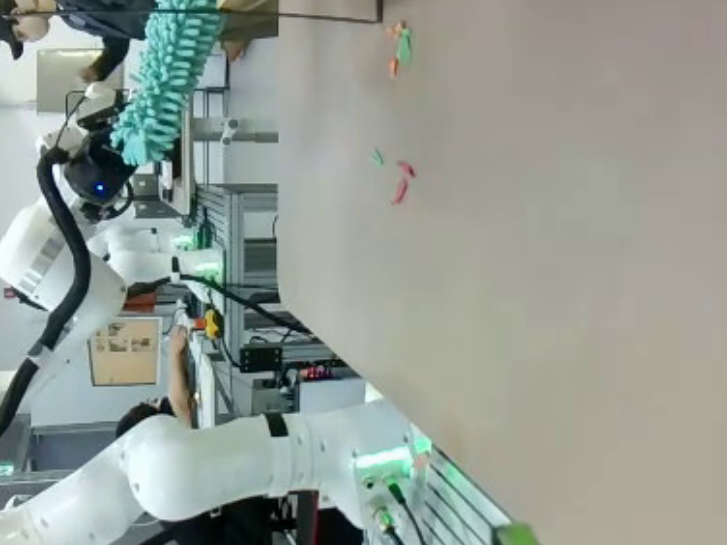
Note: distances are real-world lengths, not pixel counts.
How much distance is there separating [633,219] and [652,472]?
150 millimetres

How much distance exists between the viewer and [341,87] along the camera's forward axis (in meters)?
0.828

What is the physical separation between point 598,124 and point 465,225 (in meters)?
0.176

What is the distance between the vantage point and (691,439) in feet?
1.174

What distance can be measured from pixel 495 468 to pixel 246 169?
2.642 metres

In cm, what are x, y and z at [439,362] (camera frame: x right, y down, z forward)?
(6.9, 7.9, 62.3)

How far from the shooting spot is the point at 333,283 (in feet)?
2.914

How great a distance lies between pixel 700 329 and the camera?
353 millimetres

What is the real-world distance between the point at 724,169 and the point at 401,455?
2.109 ft

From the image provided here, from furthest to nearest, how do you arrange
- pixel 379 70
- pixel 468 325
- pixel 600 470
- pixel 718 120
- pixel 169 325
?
pixel 169 325 > pixel 379 70 > pixel 468 325 > pixel 600 470 > pixel 718 120

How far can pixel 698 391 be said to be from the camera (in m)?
0.354

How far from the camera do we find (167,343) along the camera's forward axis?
3260 millimetres

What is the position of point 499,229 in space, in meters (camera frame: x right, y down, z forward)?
(0.105, -0.034, 0.532)

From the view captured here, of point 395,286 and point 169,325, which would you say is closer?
point 395,286

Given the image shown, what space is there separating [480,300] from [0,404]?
0.665 m

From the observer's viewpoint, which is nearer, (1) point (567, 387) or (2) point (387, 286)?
(1) point (567, 387)

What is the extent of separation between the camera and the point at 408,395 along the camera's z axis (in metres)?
0.678

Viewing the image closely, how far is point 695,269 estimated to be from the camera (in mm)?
357

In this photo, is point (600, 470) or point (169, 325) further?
point (169, 325)

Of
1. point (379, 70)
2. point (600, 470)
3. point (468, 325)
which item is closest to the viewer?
point (600, 470)

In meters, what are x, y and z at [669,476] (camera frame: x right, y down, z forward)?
(0.181, 0.112, 0.372)

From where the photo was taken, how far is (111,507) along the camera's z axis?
823 mm

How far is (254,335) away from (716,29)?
2224mm
